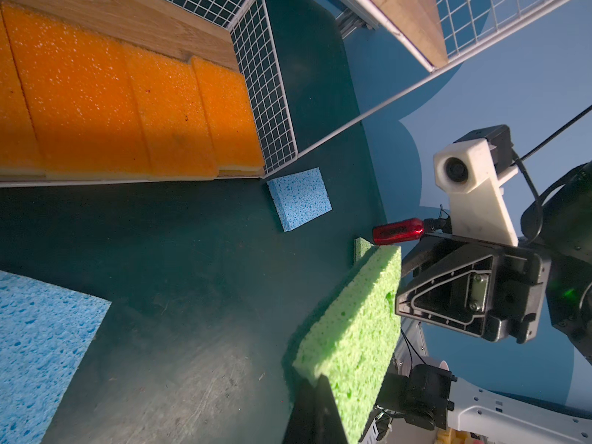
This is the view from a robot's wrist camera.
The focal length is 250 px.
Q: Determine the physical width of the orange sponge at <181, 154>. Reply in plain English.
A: The real-world width of the orange sponge at <181, 154> is close to 6.4cm.
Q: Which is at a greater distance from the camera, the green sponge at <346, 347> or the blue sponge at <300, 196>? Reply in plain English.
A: Ranking the green sponge at <346, 347> and the blue sponge at <300, 196> by depth, the farther comes out as the blue sponge.
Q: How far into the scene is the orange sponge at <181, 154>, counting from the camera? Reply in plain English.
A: The orange sponge at <181, 154> sits 25.2cm from the camera.
